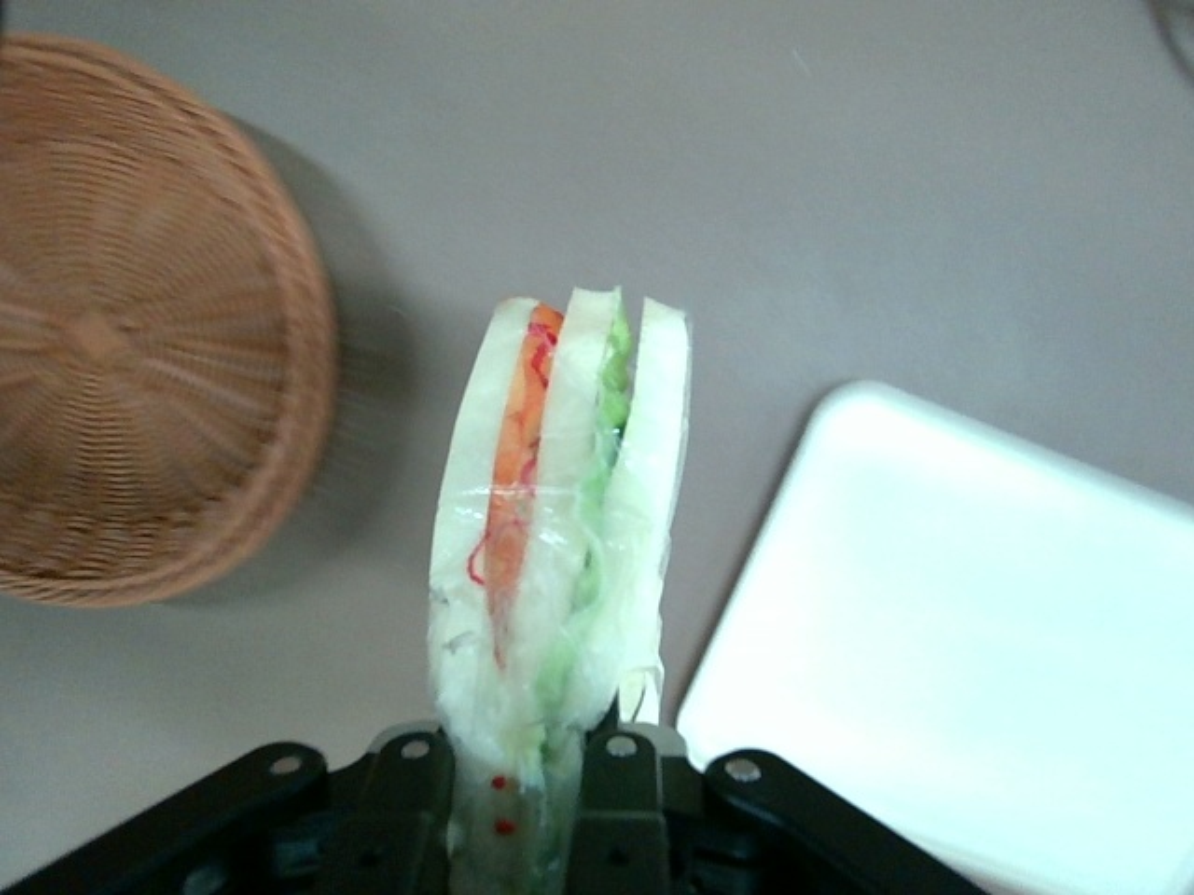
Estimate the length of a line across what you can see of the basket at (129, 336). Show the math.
True size ≈ 26.2 cm
Edge pixels: (168, 81), (168, 595)
Size in pixels = 595 - 81 = 514 px
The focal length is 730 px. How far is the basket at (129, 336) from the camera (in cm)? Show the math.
Depth = focal length · true size / size in pixels = 730 · 26.2 / 514 = 37.2 cm
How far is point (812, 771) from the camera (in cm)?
46.8
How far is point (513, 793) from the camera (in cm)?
11.2
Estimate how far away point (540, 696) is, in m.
0.117
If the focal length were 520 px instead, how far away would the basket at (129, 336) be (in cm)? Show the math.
Depth = focal length · true size / size in pixels = 520 · 26.2 / 514 = 26.5 cm
